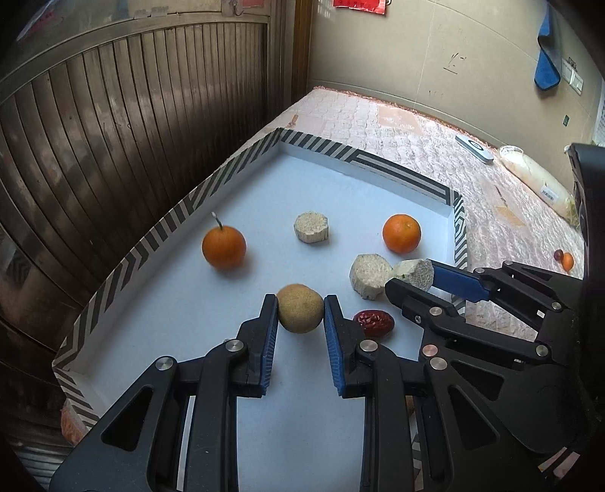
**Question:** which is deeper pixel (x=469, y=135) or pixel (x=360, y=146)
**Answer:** The more distant is pixel (x=469, y=135).

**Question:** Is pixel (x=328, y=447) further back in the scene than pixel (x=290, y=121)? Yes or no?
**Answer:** no

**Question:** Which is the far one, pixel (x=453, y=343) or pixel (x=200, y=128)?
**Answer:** pixel (x=200, y=128)

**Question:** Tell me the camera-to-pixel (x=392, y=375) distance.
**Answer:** It's 0.062 m away.

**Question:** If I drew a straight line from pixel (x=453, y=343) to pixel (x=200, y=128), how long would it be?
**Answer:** 0.442 m or so.

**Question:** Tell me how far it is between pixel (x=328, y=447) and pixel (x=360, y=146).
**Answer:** Estimated: 0.349 m.

